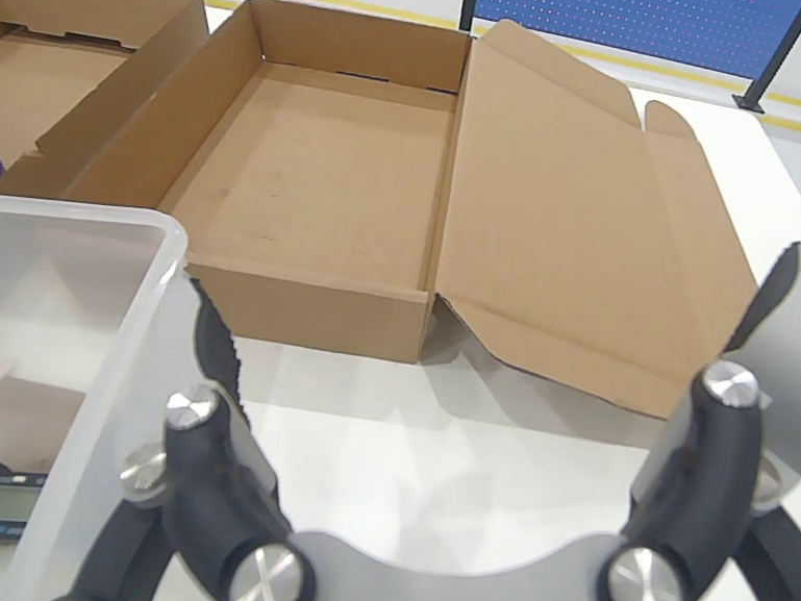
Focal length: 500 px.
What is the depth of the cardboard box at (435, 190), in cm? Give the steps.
Physical size ≈ 48.2 cm
Edges: (121, 130), (740, 249)
Apparent size = √((740 - 121)² + (249 - 130)²) = 630 px
Distance = focal length × physical size / apparent size = 500 × 48.2 / 630 = 38.3 cm
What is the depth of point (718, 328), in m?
0.360
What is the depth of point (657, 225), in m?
0.417
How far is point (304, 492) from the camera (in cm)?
25.1
